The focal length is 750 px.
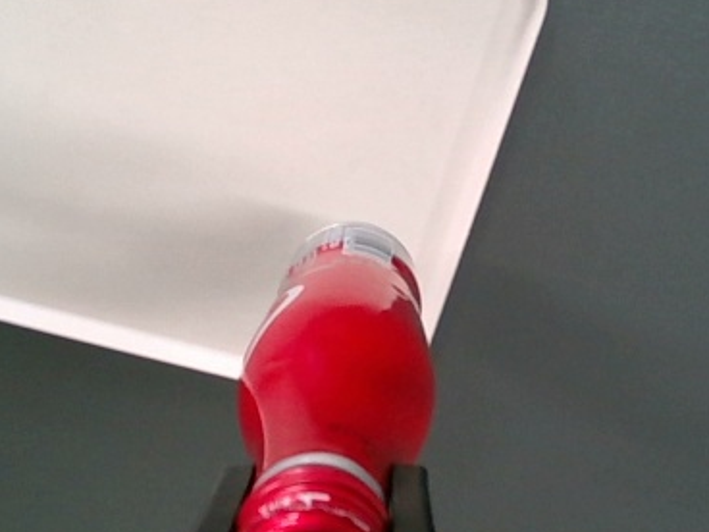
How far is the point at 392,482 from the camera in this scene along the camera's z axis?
144mm

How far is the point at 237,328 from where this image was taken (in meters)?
0.42

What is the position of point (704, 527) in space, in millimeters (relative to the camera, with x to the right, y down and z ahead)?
(227, 170, 481)

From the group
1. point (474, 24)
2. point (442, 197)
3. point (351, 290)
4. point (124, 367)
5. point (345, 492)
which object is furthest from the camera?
point (124, 367)

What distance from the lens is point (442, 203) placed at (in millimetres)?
403

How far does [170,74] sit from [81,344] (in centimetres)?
16.2

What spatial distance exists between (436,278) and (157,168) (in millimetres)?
163

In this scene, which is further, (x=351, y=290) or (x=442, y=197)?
(x=442, y=197)

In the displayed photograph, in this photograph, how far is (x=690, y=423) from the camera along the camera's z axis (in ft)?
1.49

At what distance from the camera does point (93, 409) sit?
437 millimetres

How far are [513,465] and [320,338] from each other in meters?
0.32

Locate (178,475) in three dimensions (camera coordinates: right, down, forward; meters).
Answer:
(-0.107, 0.127, 0.454)

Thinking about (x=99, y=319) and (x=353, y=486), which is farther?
(x=99, y=319)

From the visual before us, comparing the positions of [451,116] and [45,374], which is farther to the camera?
[45,374]

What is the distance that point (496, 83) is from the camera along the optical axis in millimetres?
382

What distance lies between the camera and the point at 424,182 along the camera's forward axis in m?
0.40

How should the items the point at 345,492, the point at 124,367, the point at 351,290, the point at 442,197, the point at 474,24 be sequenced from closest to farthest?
the point at 345,492
the point at 351,290
the point at 474,24
the point at 442,197
the point at 124,367

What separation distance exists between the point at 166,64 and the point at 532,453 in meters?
0.31

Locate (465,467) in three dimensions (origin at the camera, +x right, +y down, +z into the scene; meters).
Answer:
(0.068, 0.124, 0.459)

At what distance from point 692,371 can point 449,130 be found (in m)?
0.21

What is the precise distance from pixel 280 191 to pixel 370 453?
0.26 metres

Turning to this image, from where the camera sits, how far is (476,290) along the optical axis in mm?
421

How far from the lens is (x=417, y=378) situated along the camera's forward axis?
18.2 cm
